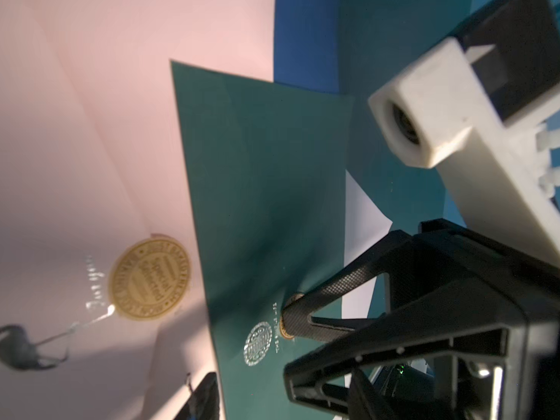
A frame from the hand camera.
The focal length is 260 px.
> Say the depth of the spot at pixel (538, 276).
About 8.3 cm
> Which is farther from the spot the photo was taken from, the spot at pixel (196, 113) or the spot at pixel (314, 62)?
The spot at pixel (314, 62)
> Could you estimate how far the spot at pixel (242, 223) is from the camera?
About 10.9 cm
> So which is further, the spot at pixel (251, 365) or the spot at pixel (470, 293)?
The spot at pixel (251, 365)
